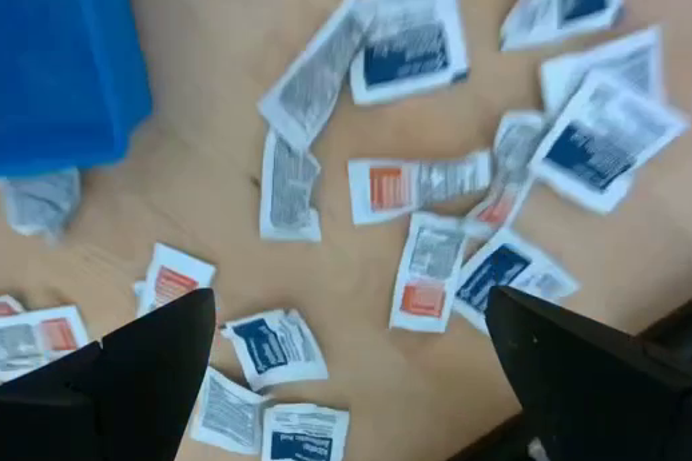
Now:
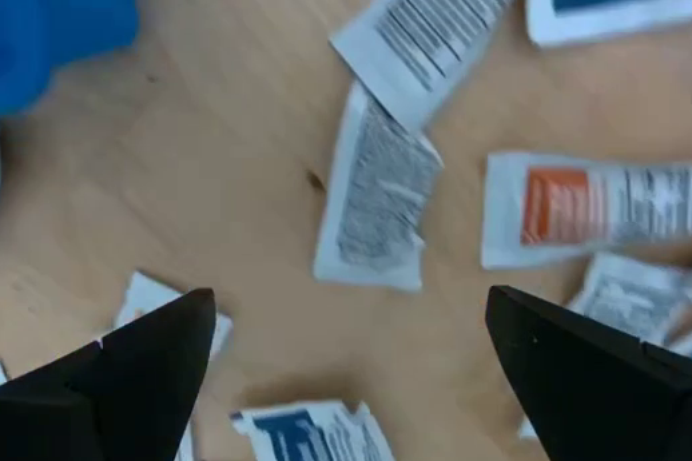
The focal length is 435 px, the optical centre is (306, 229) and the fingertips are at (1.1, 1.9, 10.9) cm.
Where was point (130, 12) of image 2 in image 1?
[148, 99]
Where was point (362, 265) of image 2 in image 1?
[285, 228]
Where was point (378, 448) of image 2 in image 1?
[309, 340]
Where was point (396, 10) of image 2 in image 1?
[286, 90]
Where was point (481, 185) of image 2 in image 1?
[346, 178]
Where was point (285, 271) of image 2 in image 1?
[243, 234]
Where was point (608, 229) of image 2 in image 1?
[416, 198]
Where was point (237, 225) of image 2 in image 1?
[214, 209]
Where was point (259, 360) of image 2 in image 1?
[234, 289]
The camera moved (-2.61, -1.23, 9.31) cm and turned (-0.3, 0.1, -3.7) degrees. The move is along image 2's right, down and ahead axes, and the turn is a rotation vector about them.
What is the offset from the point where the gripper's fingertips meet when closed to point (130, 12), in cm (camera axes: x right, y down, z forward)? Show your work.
Match in image 1: (148, 99)
Lens distortion: small
Without the rotation = (148, 99) rotated by (0.3, -0.1, 3.7) degrees = (156, 86)
Parallax in y = 86 - 12 = 74 px
Pixels from centre = 86 - 229 = -143 px
Depth = (focal length * move down - pixels from centre * move ahead) / parallax = (435 * (-1.23) - (-143) * 9.31) / 74 = (-535.05 - (-1331.33)) / 74 = 796.28 / 74 = 10.8 cm
Right of the camera = (x - centre x) * depth / focal length = (130 - 306) * 10.8 / 435 = -4.4 cm
Down from the camera = (y - centre y) * depth / focal length = (12 - 229) * 10.8 / 435 = -5.4 cm
Offset = (right, down, depth) - fingertips = (-4.4, -5.4, 10.8) - (1.1, 1.9, 10.9) = (-5.5, -7.3, -0.1) cm
Would closing now pinch that exact spot? no
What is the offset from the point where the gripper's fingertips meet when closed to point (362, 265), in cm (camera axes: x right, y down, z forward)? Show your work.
Match in image 1: (285, 228)
Lens distortion: small
Without the rotation = (285, 228) rotated by (0.3, -0.1, 3.7) degrees = (284, 224)
Parallax in x = 284 - 362 = -78 px
Pixels from centre = 284 - 306 = -22 px
Depth = (focal length * move right - pixels from centre * move ahead) / parallax = (435 * (-2.61) - (-22) * 9.31) / (-78) = (-1135.35 - (-204.82)) / (-78) = -930.53 / (-78) = 11.9 cm
Right of the camera = (x - centre x) * depth / focal length = (362 - 306) * 11.9 / 435 = 1.5 cm
Down from the camera = (y - centre y) * depth / focal length = (265 - 229) * 11.9 / 435 = 1.0 cm
Offset = (right, down, depth) - fingertips = (1.5, 1.0, 11.9) - (1.1, 1.9, 10.9) = (0.4, -0.9, 1.0) cm
Would closing now pinch that exact spot? maybe
